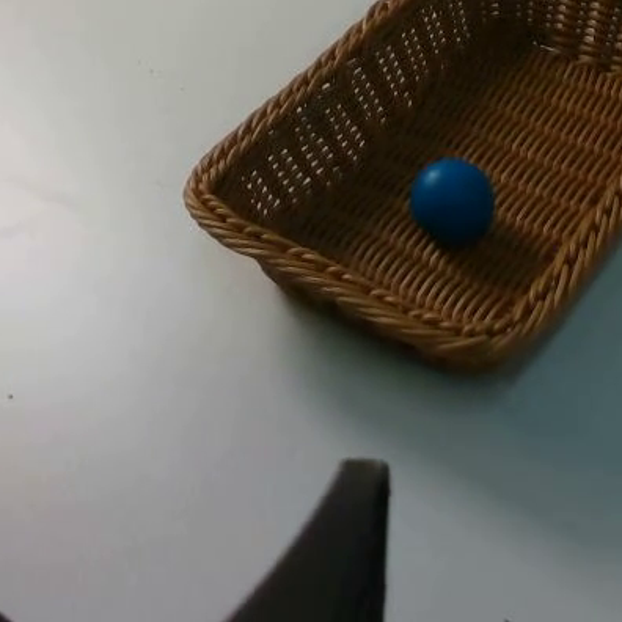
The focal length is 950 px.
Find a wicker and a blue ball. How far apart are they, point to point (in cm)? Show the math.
Wicker: at (547, 63), depth ≈ 59.7 cm
Blue ball: at (453, 193), depth ≈ 47.6 cm
Gap in the image plane ≈ 11.0 cm
Depth gap = 59.7 − 47.6 = 12.1 cm
Distance = √(gap in the image plane² + depth gap²) = √(11.0² + 12.1²) = 16.4 cm
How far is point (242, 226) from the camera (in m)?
0.440
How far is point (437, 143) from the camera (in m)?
0.553
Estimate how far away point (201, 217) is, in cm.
44.5
